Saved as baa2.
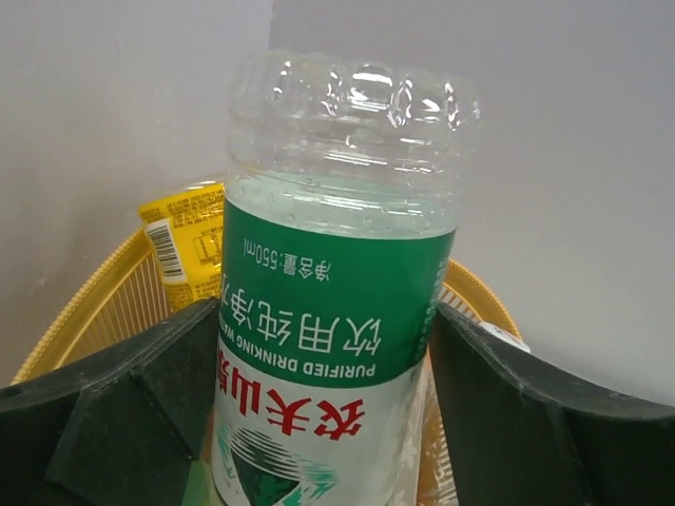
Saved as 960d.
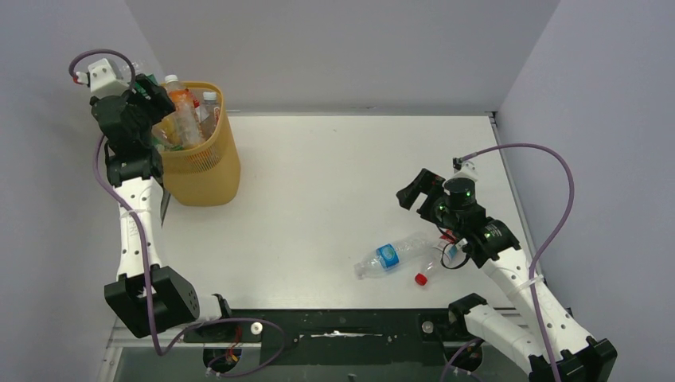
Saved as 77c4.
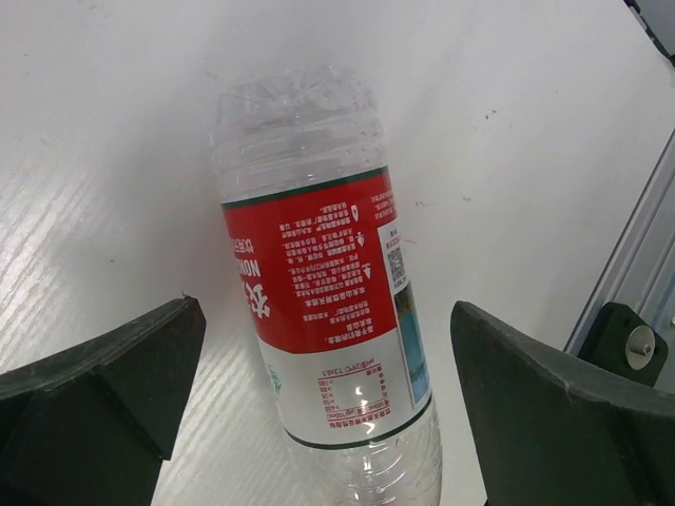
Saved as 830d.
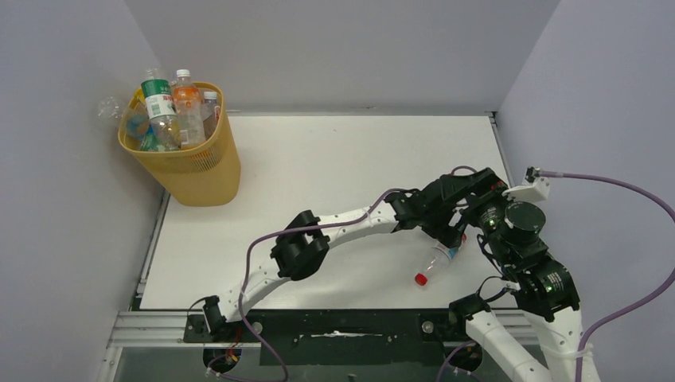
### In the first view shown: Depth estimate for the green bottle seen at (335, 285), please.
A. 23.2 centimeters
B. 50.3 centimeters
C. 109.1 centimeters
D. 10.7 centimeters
D.

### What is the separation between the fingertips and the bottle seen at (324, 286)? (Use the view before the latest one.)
0.8 centimeters

